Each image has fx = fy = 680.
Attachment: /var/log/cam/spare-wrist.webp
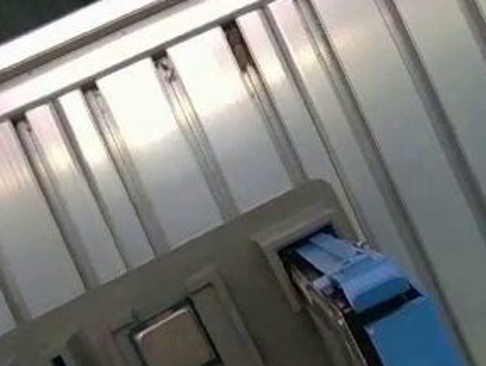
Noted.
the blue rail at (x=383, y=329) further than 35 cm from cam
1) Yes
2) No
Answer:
2
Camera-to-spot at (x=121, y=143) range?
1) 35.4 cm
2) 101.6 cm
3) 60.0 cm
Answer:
1
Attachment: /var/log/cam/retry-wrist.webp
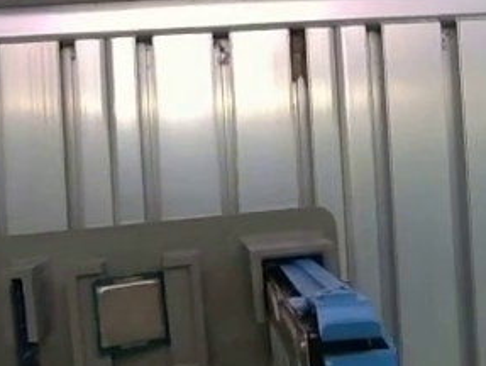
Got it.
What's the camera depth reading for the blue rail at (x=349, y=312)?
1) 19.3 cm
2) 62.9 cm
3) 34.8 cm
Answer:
1
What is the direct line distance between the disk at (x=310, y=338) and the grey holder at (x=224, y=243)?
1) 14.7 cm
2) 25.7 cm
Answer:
1
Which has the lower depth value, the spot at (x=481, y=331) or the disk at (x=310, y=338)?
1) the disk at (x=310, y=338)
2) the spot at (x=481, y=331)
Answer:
1
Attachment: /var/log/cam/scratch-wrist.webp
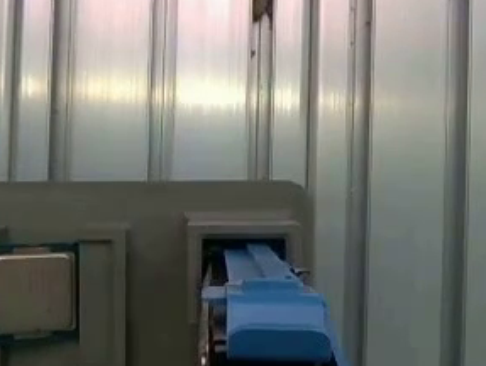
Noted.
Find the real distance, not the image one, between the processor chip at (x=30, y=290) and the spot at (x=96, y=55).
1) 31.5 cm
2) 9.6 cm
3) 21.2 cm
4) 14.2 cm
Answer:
2
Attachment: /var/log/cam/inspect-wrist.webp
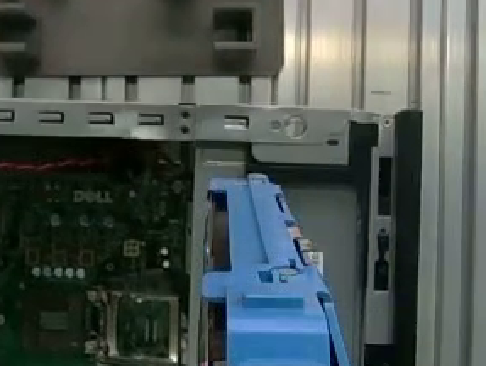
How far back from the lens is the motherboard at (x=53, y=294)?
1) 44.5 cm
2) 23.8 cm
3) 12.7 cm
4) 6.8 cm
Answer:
1
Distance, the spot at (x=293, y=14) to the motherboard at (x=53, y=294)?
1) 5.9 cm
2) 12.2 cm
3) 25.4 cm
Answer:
3
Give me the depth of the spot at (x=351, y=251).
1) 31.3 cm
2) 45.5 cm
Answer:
1
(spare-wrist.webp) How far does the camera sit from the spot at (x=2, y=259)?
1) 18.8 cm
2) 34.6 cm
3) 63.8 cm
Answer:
2
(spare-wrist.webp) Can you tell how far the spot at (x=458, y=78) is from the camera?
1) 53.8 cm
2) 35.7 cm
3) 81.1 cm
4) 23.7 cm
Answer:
2
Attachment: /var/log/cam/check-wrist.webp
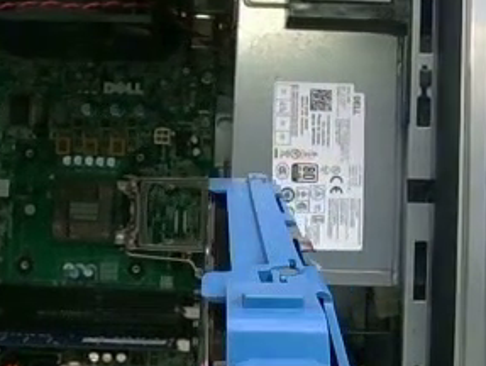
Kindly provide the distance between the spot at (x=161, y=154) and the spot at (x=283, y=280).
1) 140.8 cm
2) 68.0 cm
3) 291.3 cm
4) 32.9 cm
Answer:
4
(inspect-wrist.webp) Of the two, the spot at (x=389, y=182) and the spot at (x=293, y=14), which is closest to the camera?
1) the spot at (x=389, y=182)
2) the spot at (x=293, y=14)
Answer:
1
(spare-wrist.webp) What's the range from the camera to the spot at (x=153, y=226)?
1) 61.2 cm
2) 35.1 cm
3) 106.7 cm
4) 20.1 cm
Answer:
2
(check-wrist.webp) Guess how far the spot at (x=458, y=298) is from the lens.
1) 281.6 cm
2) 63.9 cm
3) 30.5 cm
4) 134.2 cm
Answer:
3
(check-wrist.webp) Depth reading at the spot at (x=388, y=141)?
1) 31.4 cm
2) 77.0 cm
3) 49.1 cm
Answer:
1
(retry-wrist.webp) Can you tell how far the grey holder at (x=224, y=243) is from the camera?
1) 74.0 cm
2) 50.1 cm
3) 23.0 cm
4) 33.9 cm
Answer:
4
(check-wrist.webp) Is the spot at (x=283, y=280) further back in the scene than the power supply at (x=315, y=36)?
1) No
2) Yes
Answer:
1
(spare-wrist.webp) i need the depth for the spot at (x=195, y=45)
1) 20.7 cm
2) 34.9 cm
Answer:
2
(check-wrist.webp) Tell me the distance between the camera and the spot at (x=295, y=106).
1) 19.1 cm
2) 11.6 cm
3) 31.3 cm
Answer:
3
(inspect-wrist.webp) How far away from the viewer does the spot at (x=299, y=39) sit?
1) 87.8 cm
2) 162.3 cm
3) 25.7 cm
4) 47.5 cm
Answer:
4
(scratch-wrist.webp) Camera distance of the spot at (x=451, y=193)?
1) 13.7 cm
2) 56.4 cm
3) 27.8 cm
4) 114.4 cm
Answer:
3
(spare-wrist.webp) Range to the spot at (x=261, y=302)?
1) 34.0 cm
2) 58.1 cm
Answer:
1
